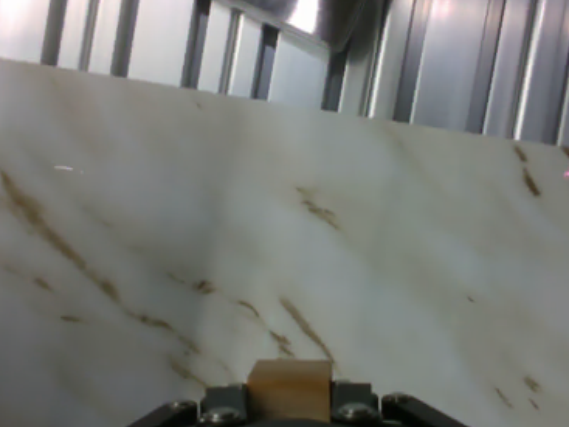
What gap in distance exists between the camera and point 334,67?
15.26 inches

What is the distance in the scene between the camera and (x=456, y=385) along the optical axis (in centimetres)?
38.2

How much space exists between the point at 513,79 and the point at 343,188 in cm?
11.0

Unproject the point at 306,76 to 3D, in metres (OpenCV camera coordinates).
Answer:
(0.012, -0.076, 0.388)

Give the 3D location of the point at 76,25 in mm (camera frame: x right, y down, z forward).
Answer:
(-117, -106, 397)

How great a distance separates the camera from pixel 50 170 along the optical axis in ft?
1.301

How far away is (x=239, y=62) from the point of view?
0.391m

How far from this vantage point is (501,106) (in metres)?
0.380

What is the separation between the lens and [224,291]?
0.391 metres

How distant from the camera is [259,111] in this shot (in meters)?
0.387

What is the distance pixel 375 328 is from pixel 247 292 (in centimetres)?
7.4

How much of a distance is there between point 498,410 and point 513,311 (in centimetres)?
5.5

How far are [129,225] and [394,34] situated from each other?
0.181 metres

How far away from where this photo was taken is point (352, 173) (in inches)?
15.12
